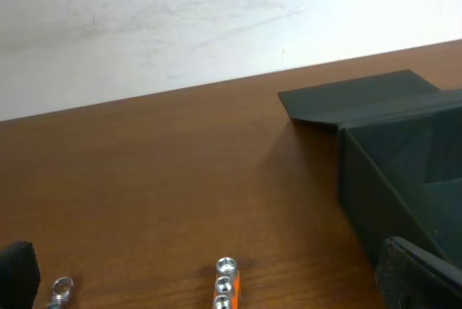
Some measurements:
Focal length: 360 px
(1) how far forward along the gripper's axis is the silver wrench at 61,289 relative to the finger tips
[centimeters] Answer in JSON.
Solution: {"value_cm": 14.0}
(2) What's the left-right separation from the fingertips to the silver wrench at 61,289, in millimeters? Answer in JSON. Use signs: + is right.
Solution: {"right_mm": -124}
